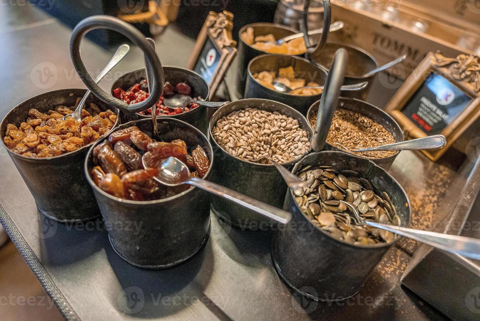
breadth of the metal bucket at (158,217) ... 12.0 centimeters
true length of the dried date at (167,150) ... 4.3 centimeters
